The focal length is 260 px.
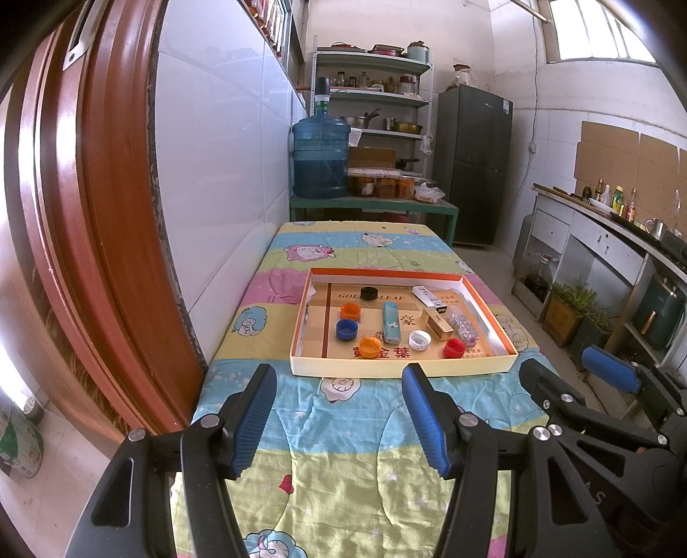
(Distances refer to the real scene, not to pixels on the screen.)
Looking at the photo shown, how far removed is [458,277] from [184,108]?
525 millimetres

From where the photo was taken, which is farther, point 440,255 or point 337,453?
point 440,255

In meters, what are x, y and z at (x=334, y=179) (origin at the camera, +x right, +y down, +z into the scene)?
(-0.026, -0.553, 1.134)

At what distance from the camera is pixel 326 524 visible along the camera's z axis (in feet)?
0.53

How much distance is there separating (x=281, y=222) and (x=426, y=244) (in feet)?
1.65

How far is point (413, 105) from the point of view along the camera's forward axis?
1.83 meters

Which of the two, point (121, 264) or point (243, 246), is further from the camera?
point (243, 246)

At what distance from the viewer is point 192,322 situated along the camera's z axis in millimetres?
282

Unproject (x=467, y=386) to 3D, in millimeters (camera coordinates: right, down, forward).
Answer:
(158, 109, 289)

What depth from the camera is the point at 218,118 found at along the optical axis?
292 mm

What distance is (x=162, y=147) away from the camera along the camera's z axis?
0.598 feet

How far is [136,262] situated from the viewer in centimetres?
18.1

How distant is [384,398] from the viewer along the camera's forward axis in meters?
0.28

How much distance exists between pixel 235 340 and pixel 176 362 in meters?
0.11

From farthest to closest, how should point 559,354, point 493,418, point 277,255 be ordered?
point 559,354 → point 277,255 → point 493,418

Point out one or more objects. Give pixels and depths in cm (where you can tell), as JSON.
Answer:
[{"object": "counter", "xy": [601, 223]}, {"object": "shallow cardboard tray", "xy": [399, 369]}, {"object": "water jug", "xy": [320, 159]}, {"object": "fridge", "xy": [472, 163], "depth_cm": 180.0}, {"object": "white tiled wall", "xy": [215, 193], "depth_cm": 33.2}]

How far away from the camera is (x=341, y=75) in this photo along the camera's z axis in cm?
173.0

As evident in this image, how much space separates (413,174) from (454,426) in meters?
2.31
